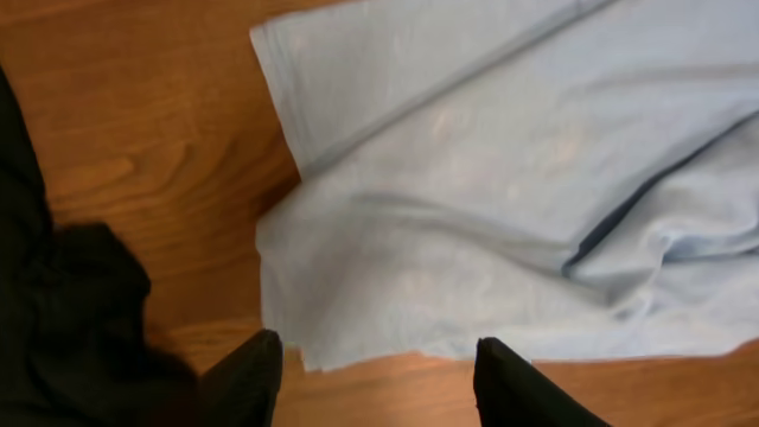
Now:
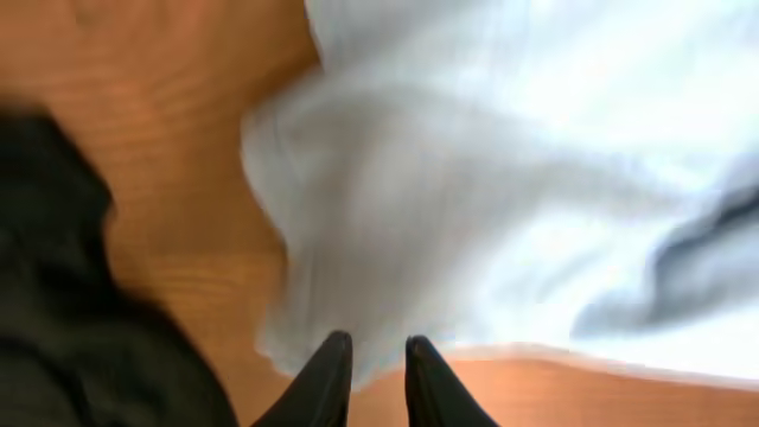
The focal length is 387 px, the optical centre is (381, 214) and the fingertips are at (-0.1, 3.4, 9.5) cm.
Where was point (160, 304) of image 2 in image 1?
[181, 356]
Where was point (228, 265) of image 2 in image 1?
[235, 320]
